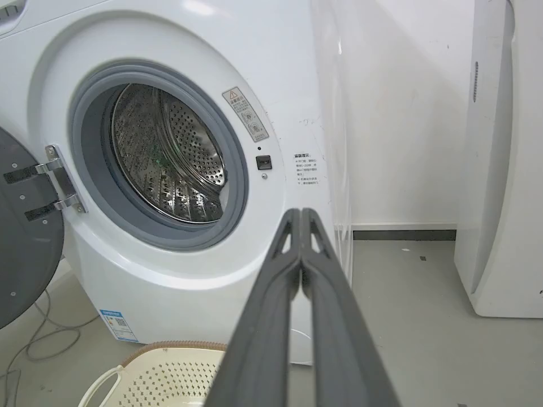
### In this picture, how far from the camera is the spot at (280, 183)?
About 429 millimetres.

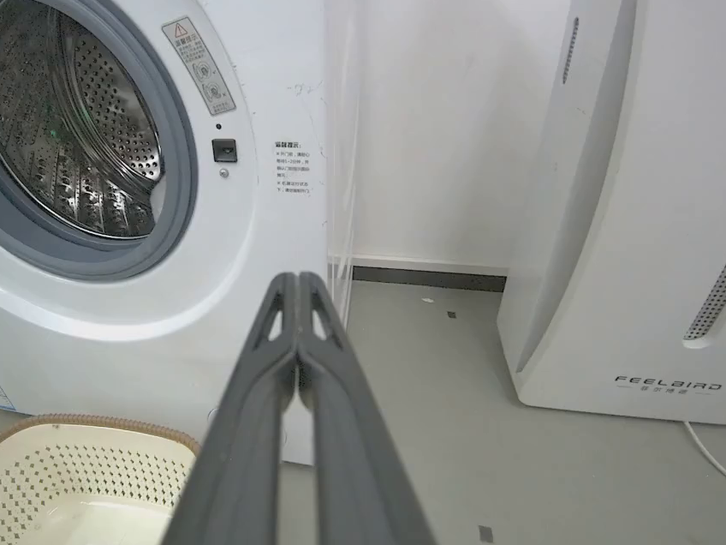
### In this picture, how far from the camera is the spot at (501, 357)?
About 849 millimetres.

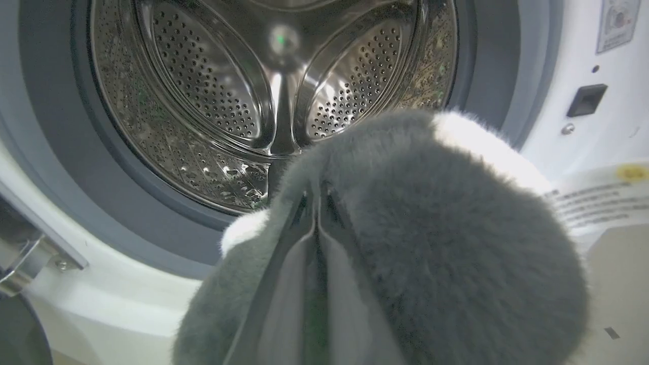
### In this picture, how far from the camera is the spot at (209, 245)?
About 244 millimetres.

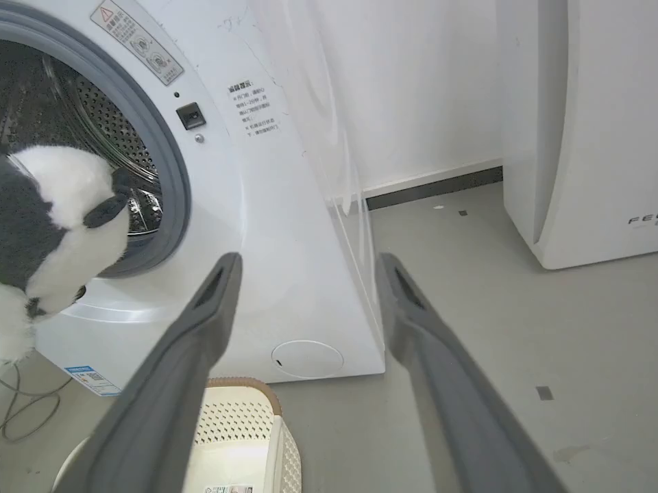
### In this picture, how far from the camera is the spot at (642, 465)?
About 398 millimetres.

